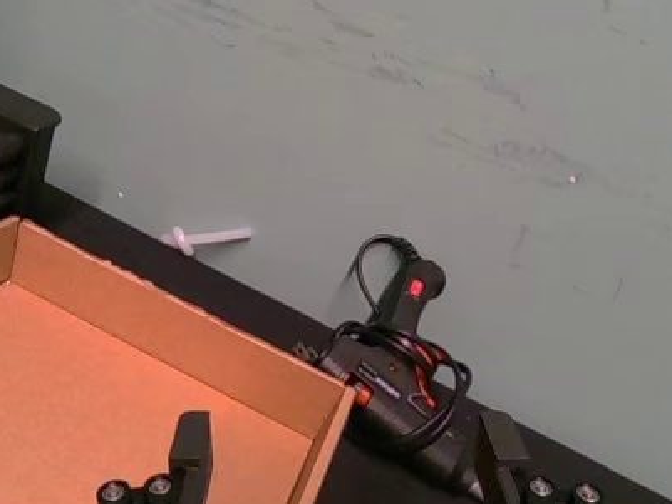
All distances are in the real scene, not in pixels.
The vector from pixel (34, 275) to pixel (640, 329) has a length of 34.6cm.
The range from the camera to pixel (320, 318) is 45.2cm.
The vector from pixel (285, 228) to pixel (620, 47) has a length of 22.3cm.
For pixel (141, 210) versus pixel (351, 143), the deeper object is pixel (141, 210).
